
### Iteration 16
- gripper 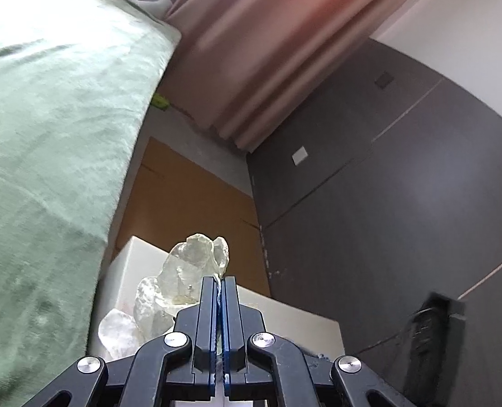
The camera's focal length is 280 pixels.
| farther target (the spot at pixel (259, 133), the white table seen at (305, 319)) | The spot at pixel (259, 133) |
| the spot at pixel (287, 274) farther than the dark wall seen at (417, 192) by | 0.297 m |
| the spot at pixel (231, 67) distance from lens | 1.385 m |

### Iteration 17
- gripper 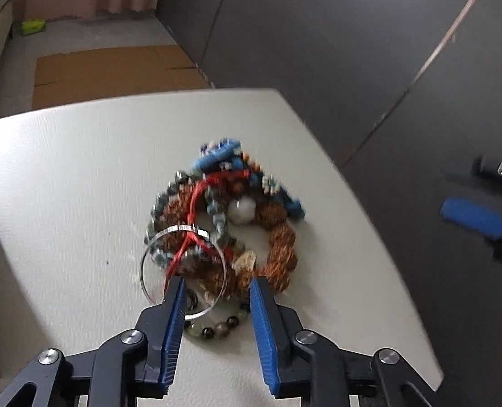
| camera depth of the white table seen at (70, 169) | 0.165 m |
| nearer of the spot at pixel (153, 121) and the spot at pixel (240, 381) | The spot at pixel (240, 381) |
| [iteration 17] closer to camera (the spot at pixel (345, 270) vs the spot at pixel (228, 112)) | The spot at pixel (345, 270) |

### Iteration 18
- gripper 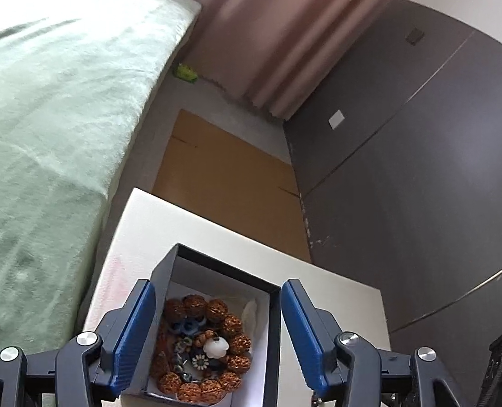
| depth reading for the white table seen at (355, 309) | 0.386 m |
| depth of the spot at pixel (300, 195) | 1.374 m |

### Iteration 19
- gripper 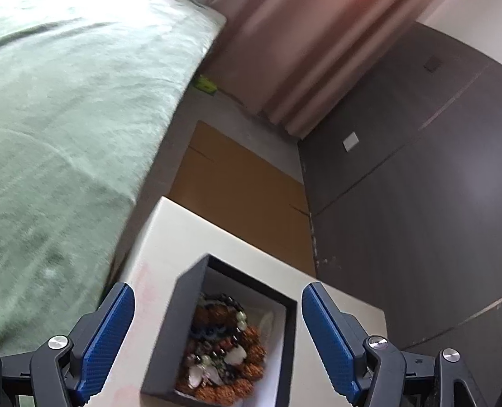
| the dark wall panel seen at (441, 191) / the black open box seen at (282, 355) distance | 0.865 m |
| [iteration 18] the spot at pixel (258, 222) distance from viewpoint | 1.079 m |
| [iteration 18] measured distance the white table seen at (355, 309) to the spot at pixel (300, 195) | 1.012 m |
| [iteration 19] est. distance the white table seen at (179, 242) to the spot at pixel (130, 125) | 0.180 m |
